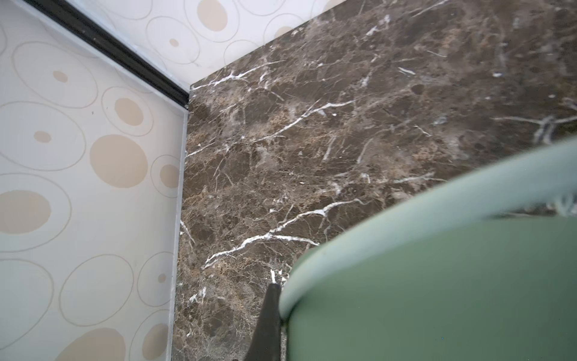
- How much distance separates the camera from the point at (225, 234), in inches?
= 15.0
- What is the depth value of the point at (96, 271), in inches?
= 13.8
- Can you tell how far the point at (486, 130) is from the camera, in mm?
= 249
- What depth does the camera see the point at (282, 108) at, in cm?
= 39.2
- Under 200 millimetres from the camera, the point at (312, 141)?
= no
